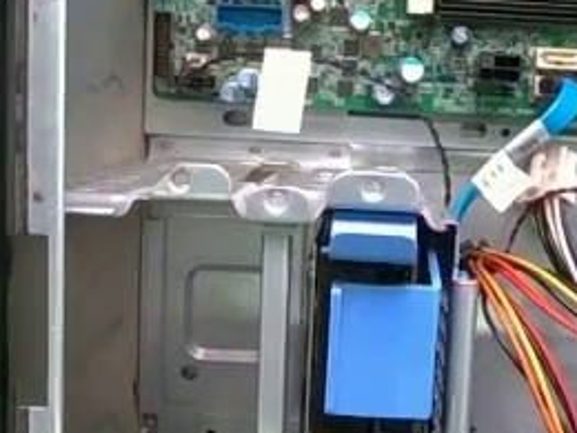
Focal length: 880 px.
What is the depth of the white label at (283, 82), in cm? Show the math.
Actual span ~ 2.4 cm
Edges: (274, 133), (289, 50)
Span in the image = sqrt((289 - 274)**2 + (133 - 50)**2) = 84 px
Distance from the camera = focal length * actual span / span in the image = 880 * 2.4 / 84 = 25.1 cm
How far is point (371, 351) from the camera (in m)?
0.169
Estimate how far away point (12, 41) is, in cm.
14.9
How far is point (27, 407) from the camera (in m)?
0.160
